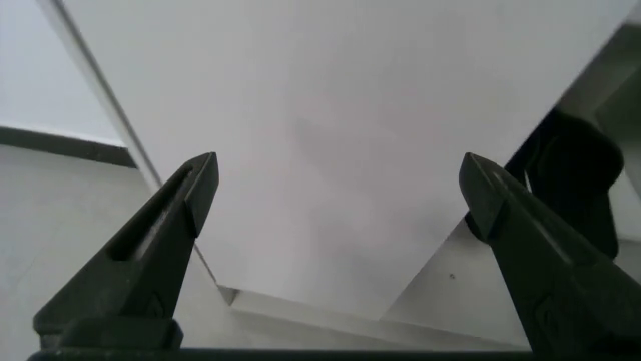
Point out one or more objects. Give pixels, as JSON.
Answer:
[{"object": "closed door", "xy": [331, 150]}]

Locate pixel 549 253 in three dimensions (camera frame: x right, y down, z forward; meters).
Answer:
(0.056, 0.018, 0.078)

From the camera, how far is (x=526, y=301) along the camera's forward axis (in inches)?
3.41

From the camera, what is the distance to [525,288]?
8.7 cm

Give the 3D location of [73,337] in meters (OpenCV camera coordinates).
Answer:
(-0.042, 0.027, 0.056)

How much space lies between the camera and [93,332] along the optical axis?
5.7 cm

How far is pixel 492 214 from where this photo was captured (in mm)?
103

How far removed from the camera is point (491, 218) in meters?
0.103

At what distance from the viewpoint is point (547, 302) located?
78 mm

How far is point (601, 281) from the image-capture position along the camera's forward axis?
70 millimetres

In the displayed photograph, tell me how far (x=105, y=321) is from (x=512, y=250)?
10.0cm

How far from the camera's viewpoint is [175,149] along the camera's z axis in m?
0.303

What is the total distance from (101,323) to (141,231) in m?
0.028
